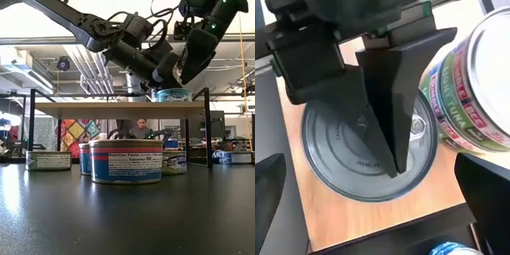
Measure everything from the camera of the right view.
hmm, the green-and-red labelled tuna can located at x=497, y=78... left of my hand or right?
The green-and-red labelled tuna can located at x=497, y=78? right.
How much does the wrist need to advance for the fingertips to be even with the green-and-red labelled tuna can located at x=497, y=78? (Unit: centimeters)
3.4 cm from the fingertips.
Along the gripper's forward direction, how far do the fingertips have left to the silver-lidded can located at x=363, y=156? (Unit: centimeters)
Estimated 2.8 cm.
